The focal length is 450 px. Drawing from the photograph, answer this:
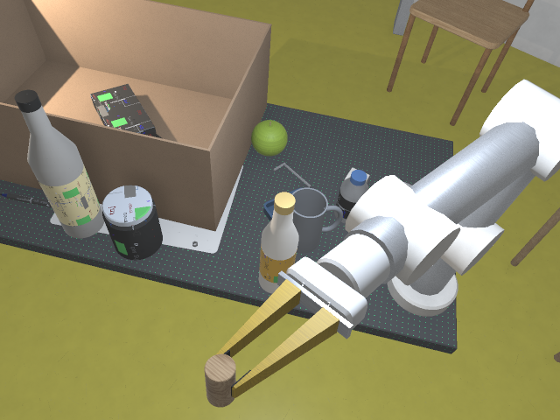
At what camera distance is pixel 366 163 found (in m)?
1.024

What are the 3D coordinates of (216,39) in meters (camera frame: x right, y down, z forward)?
(-0.143, -0.383, 1.005)

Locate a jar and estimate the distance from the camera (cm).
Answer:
(132, 222), 73.9 cm

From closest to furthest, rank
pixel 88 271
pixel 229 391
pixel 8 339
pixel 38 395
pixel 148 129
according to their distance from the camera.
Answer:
pixel 229 391, pixel 148 129, pixel 38 395, pixel 8 339, pixel 88 271

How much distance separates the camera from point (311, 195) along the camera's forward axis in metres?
0.826

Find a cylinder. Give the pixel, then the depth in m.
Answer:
[220,380], 0.361 m

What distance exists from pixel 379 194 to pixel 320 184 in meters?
0.453

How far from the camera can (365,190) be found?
33.47 inches

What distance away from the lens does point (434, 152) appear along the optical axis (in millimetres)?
1062

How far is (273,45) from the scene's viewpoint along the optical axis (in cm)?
259.3

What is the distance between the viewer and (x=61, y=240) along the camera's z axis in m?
0.842

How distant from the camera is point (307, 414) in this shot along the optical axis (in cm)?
137.1

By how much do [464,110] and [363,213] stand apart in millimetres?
2083

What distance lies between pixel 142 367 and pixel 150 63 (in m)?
0.929

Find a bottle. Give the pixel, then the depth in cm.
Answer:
[278, 242], 68.6 cm

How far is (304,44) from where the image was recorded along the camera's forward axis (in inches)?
103.43

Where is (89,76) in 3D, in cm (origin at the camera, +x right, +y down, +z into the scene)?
(-48.6, -34.1, 114.1)

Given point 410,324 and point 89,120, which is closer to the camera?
point 410,324

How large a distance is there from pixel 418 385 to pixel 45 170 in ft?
4.187
